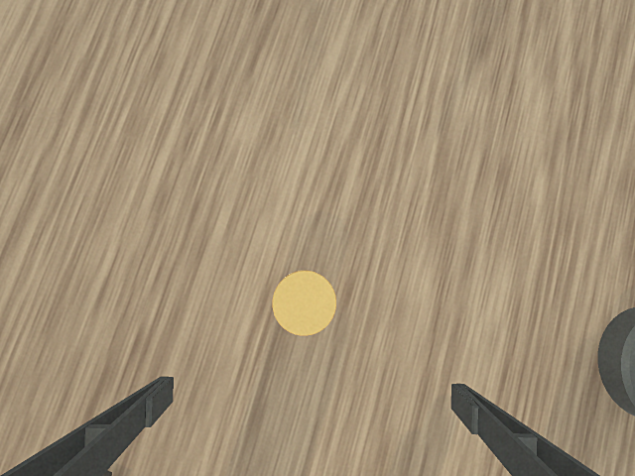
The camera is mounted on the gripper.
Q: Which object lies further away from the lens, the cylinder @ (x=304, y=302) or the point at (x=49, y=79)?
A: the point at (x=49, y=79)
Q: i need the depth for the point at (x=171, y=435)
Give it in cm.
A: 20.7 centimetres
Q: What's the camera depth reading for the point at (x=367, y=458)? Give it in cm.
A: 21.4 centimetres
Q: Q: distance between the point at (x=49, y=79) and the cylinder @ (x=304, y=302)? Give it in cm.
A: 26.3 centimetres
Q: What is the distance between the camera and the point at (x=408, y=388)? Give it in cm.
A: 22.1 centimetres
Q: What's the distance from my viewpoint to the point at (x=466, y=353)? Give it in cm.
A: 22.6 centimetres
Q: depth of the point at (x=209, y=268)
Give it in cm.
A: 21.9 centimetres
